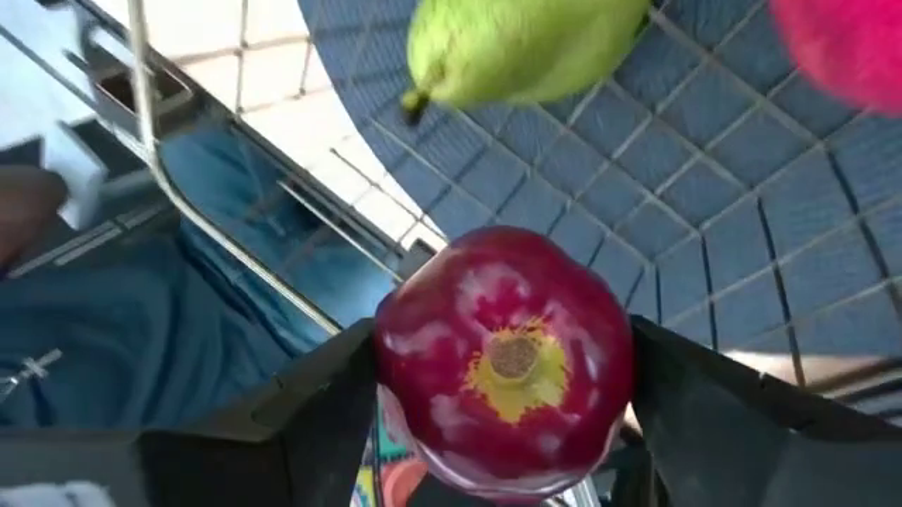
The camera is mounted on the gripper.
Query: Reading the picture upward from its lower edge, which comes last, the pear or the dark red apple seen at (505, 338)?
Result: The pear.
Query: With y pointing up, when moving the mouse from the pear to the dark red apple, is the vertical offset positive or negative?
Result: Negative.
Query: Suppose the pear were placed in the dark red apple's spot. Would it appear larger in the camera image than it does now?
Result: Yes.
